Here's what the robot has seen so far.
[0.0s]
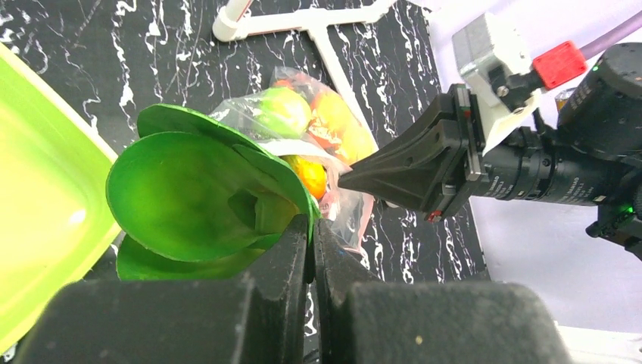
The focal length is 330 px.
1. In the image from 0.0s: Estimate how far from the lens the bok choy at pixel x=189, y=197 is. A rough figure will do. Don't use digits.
Sixteen centimetres
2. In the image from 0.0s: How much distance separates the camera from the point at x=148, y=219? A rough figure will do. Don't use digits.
Fifteen centimetres
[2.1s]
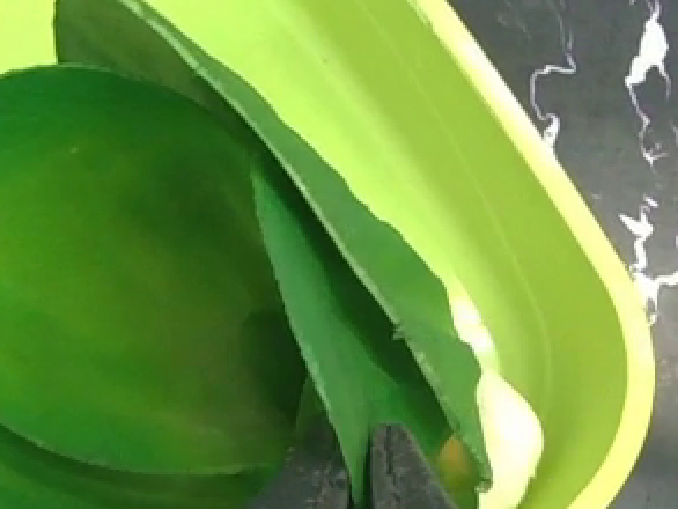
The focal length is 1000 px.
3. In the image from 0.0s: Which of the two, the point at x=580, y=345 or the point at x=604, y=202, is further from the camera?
The point at x=580, y=345
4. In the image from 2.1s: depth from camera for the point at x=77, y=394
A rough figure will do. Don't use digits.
Sixteen centimetres
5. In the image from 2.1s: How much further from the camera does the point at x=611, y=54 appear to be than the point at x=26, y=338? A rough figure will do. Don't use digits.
Twenty-three centimetres
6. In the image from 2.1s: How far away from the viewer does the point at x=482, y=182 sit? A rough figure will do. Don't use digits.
Thirty-four centimetres
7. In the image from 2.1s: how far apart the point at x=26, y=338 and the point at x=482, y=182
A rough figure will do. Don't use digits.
Twenty-one centimetres
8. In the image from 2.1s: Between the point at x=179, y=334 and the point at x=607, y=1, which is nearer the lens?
The point at x=179, y=334
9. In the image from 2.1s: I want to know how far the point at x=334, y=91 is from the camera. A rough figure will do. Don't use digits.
Thirty-nine centimetres
